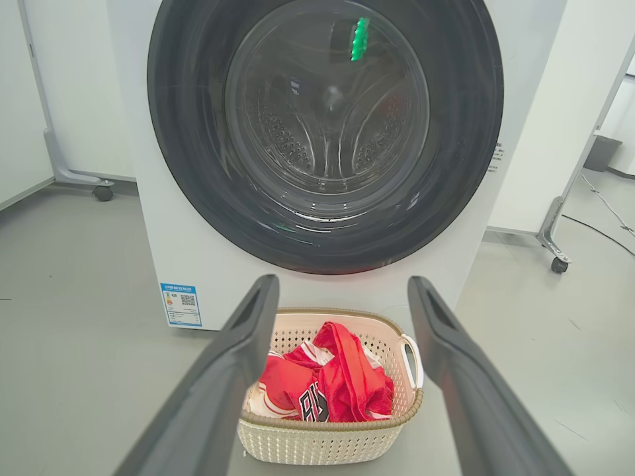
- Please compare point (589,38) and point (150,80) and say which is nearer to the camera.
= point (150,80)
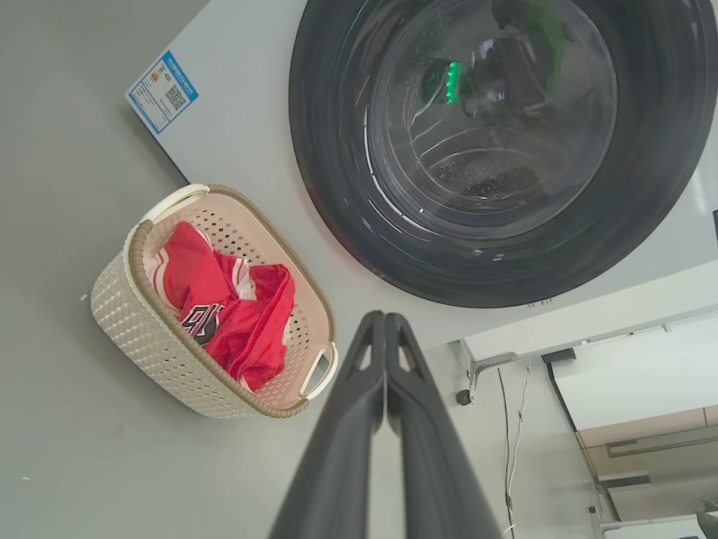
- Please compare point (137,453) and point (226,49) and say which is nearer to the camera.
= point (137,453)
